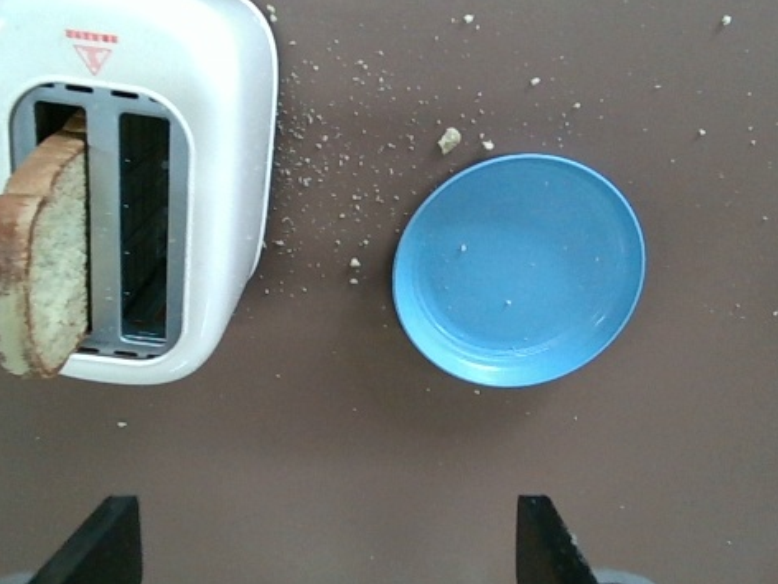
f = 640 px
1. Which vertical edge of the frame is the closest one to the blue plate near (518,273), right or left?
right
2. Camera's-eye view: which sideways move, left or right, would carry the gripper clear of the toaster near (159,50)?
right
